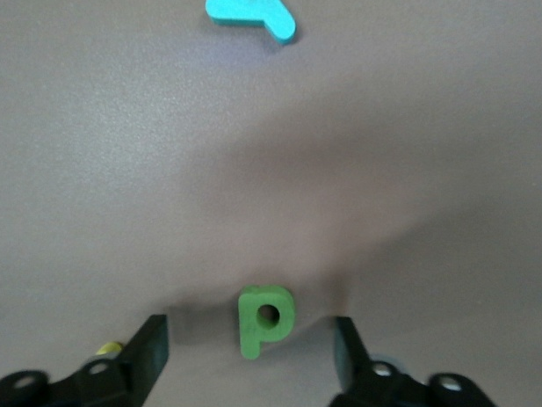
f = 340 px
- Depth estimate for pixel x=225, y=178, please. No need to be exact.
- 14cm.
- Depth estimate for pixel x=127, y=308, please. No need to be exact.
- 16cm.
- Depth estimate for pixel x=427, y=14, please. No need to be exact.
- 13cm.
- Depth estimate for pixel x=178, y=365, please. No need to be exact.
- 16cm.
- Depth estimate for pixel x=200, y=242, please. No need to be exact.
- 15cm.
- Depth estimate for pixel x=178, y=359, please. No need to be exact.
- 16cm.
